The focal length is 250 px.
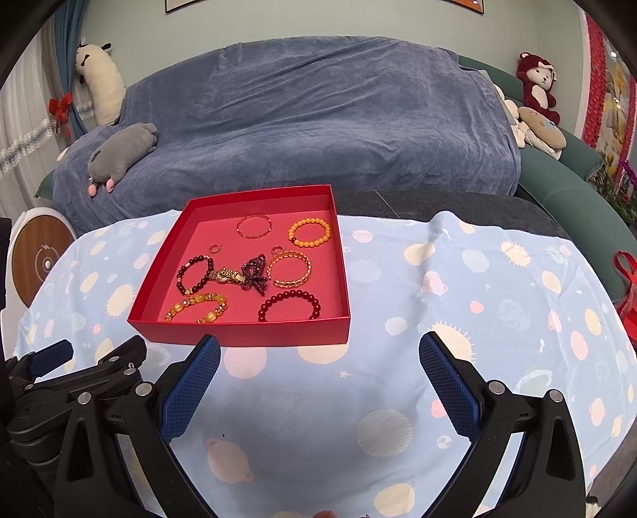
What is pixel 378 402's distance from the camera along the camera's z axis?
194 mm

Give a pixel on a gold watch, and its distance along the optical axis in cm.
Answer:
[227, 276], 29.8 cm

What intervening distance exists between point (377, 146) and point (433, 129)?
33.6cm

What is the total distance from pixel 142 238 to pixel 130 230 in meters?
0.076

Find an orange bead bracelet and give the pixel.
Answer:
(309, 232)

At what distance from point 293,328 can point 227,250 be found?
0.191 meters

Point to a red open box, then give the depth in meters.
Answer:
(239, 334), 0.216 meters

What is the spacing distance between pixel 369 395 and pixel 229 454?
0.140m

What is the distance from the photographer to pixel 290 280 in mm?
301

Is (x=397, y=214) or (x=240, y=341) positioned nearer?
(x=240, y=341)

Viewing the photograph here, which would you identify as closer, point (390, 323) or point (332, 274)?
point (390, 323)

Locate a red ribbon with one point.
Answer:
[626,309]

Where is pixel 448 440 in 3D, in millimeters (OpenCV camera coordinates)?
(114, 153, 158)

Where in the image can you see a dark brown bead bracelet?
[195, 274]

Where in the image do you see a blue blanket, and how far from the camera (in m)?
[299, 120], 0.953 m

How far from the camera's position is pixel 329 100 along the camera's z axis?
941 mm

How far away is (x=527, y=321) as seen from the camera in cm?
22.9

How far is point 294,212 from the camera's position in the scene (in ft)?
1.305

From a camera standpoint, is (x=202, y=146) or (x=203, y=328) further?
(x=202, y=146)

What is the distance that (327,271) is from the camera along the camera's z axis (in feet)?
1.007

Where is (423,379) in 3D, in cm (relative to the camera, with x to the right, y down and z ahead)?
(9.6, 10.3, 19.8)

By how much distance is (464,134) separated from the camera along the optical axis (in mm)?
843

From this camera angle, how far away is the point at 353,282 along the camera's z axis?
0.296 meters
